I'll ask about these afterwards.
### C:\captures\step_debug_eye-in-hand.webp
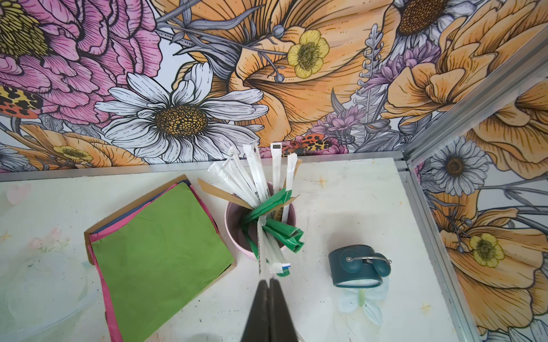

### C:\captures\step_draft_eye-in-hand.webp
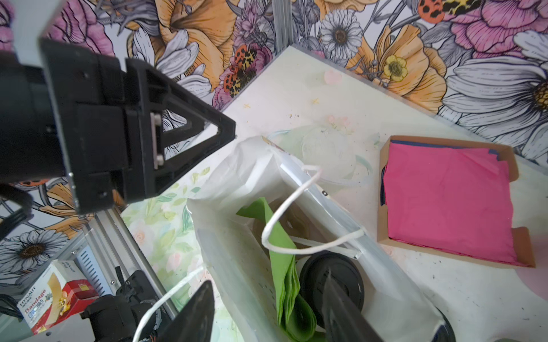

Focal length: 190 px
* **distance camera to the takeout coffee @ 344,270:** 24.8 centimetres
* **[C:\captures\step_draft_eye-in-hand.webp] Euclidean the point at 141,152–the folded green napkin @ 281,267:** 13.4 centimetres
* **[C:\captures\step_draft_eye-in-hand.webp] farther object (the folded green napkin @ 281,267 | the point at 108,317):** The point at 108,317
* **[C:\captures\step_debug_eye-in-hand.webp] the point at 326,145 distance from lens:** 48.9 centimetres
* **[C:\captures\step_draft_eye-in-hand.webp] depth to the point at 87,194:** 9.0 centimetres
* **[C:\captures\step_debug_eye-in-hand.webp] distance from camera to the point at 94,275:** 38.3 centimetres
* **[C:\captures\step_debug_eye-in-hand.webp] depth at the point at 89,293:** 37.1 centimetres
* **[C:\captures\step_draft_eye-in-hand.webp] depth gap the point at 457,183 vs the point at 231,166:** 13.8 centimetres
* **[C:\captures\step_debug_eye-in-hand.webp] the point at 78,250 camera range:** 40.0 centimetres
